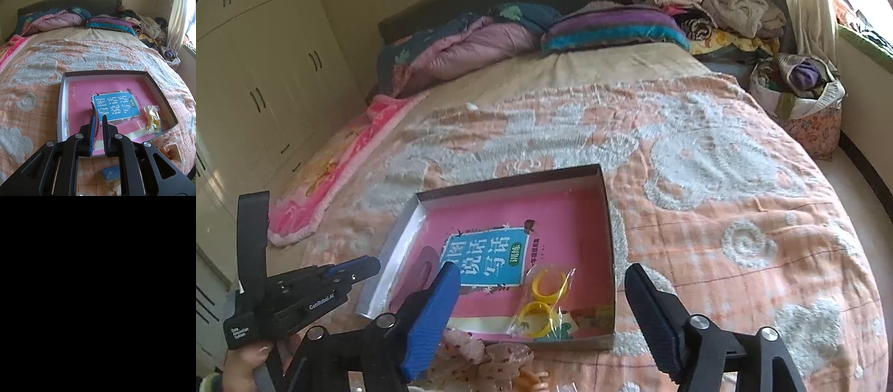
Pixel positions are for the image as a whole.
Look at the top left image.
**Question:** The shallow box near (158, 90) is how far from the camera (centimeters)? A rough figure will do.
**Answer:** Around 27 cm.

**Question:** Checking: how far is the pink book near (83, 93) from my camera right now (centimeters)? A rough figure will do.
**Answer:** Around 26 cm.

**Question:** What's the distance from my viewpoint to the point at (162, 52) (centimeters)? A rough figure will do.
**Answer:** I'd estimate 108 cm.

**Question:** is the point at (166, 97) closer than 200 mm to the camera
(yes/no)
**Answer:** no

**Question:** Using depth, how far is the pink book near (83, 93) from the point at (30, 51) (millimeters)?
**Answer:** The distance is about 487 mm.

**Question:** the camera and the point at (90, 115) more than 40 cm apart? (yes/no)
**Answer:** no

